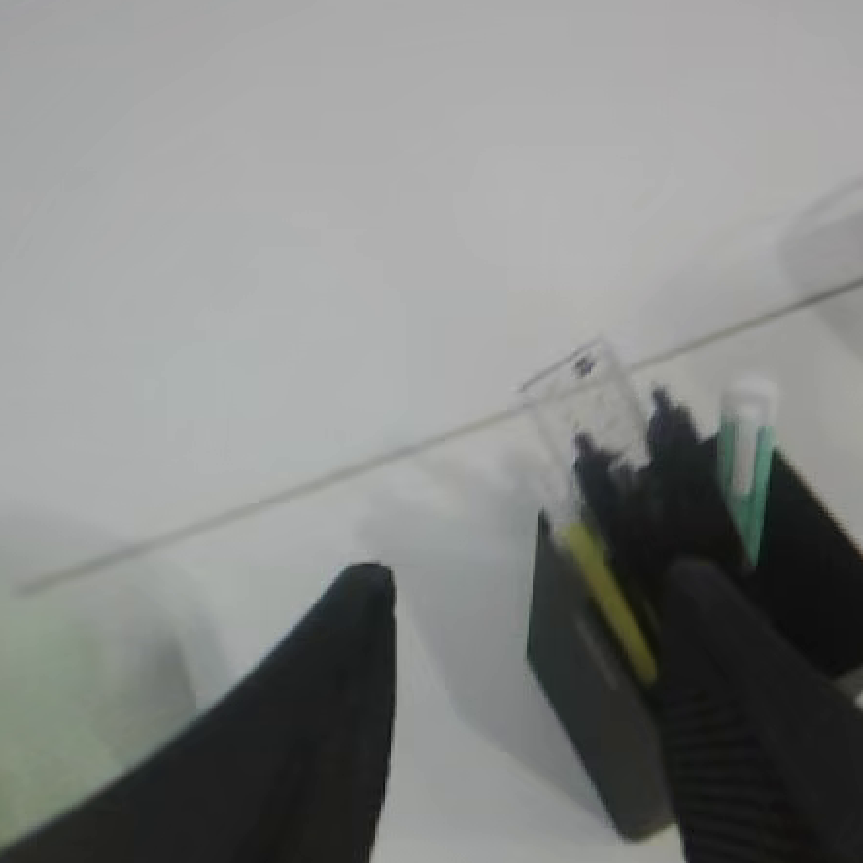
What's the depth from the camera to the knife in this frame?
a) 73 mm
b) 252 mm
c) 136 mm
b
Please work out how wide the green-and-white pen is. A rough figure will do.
15 mm
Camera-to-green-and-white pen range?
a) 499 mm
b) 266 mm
b
